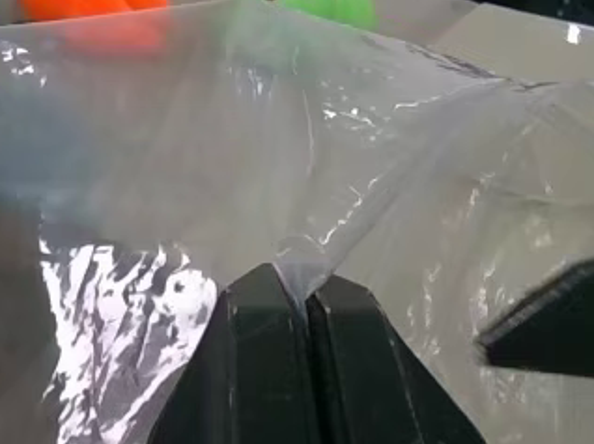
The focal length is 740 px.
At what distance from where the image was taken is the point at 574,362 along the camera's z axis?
0.531ft

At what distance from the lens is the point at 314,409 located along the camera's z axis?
66mm

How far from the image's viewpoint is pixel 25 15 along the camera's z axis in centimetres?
38.2

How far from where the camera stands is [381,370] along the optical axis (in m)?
0.07

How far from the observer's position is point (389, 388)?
70 millimetres

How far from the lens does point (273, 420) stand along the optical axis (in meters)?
0.06
